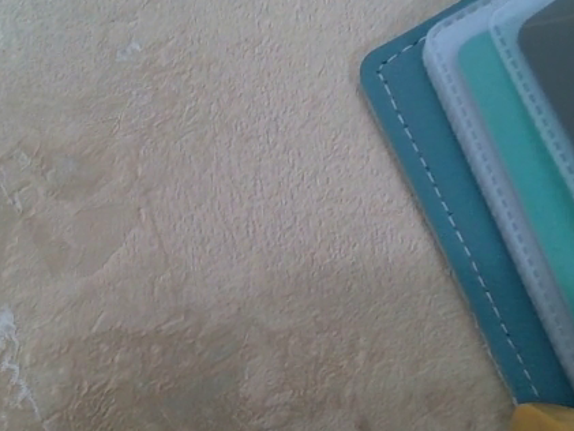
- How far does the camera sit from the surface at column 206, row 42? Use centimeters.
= 10.8
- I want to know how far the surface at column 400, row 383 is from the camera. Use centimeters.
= 9.9
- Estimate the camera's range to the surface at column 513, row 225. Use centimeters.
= 9.3
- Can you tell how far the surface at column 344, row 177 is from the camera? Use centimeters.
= 10.4
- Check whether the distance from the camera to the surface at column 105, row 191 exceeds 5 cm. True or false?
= True.
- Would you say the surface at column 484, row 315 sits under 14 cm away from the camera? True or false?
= True.
